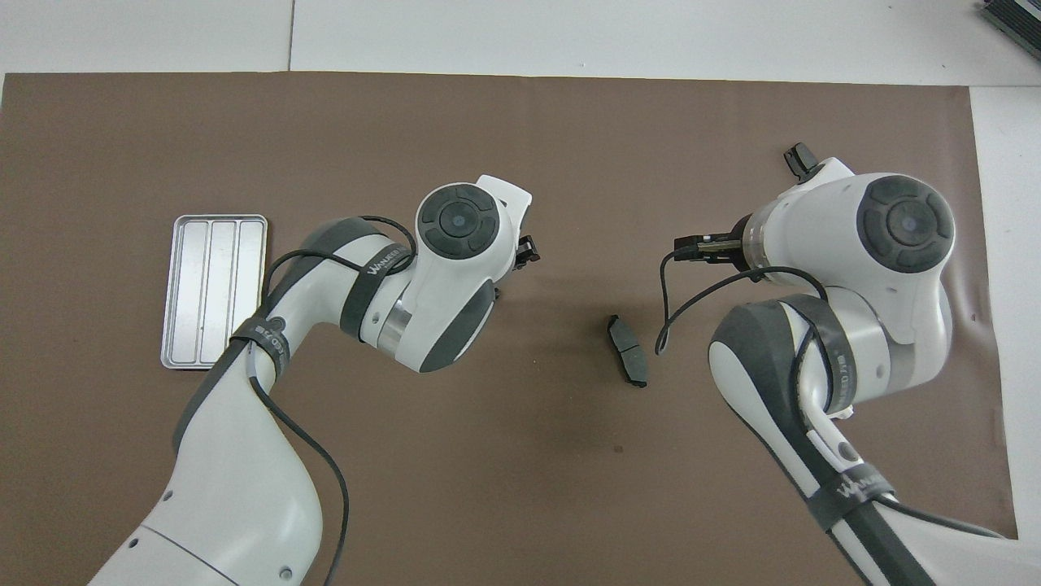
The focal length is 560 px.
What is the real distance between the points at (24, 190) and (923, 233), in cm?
119.8
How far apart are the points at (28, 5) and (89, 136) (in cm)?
26.8
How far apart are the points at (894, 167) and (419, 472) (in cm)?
91.0
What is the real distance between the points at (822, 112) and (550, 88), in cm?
45.5
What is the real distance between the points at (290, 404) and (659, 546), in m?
0.596
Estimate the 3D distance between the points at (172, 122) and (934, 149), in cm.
126.3
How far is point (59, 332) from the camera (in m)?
0.860
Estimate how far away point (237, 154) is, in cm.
90.4
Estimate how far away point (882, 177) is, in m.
0.405
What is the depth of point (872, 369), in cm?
42.1
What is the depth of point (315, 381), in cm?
85.7
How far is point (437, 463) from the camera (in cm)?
84.7
